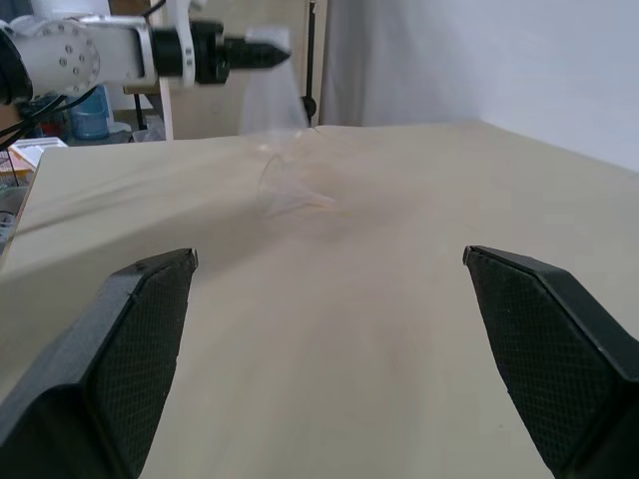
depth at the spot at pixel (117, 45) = 333 mm
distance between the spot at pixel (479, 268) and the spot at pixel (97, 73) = 354 mm
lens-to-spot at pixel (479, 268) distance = 97 mm
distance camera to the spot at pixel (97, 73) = 328 mm
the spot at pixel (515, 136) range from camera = 761 mm
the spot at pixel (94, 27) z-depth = 320 mm
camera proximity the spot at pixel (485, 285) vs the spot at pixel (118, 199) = The spot at pixel (485, 285)
